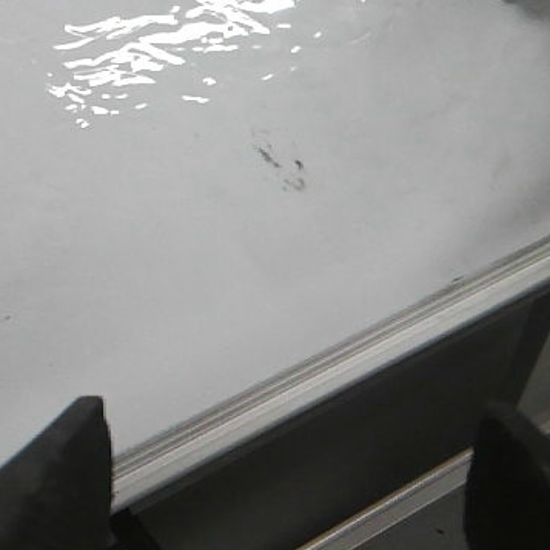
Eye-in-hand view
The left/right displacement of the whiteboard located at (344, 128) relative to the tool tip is 0.023 meters to the right.
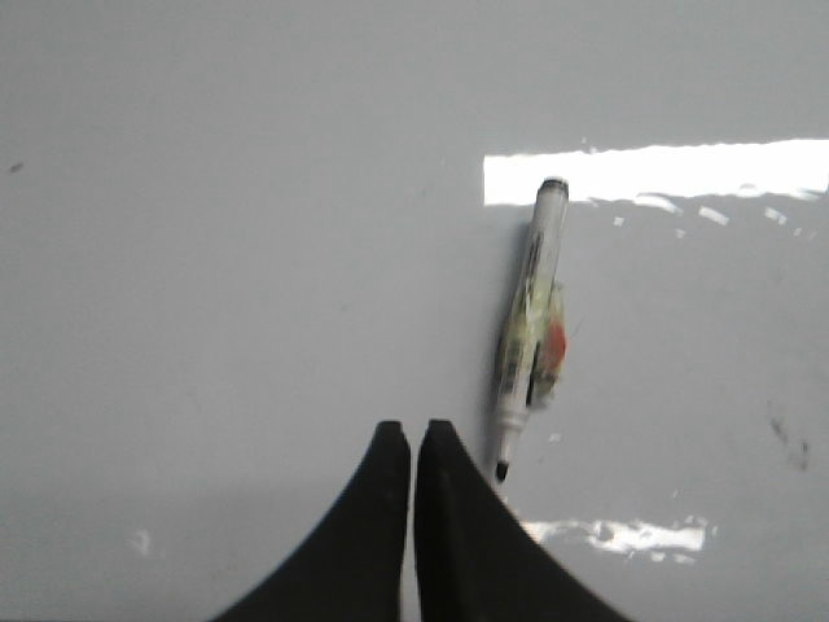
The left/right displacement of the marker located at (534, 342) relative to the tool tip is 0.055 meters to the right.
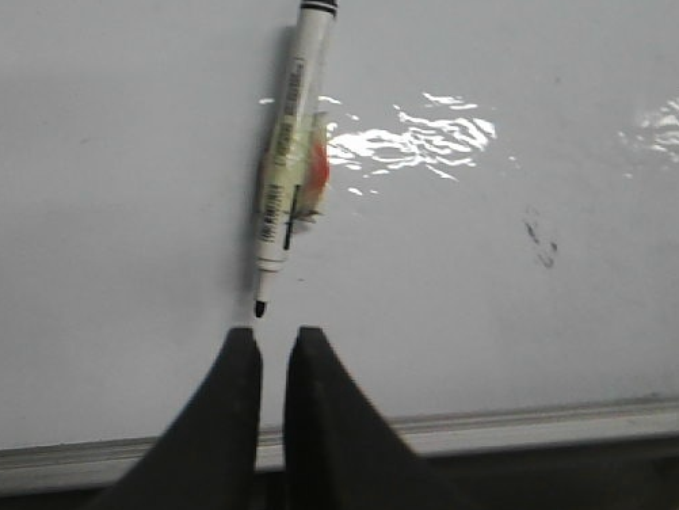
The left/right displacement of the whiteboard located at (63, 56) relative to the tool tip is 0.086 meters to the left.
